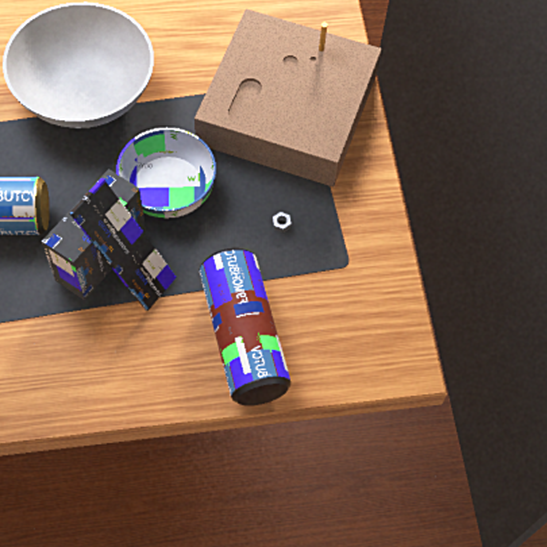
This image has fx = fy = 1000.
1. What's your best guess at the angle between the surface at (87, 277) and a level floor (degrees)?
90 degrees
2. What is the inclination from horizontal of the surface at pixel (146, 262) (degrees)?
55 degrees
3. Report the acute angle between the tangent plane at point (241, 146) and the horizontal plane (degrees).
90 degrees
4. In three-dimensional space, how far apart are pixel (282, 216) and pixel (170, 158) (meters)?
0.128 m
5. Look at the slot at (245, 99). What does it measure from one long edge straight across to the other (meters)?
0.022 m
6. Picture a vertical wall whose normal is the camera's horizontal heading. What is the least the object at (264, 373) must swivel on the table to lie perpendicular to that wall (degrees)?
18 degrees
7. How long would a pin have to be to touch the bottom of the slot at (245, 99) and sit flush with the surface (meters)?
0.004 m
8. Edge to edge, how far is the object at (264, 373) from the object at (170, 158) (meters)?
0.061 m
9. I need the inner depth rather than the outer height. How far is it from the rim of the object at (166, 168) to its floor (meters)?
0.028 m
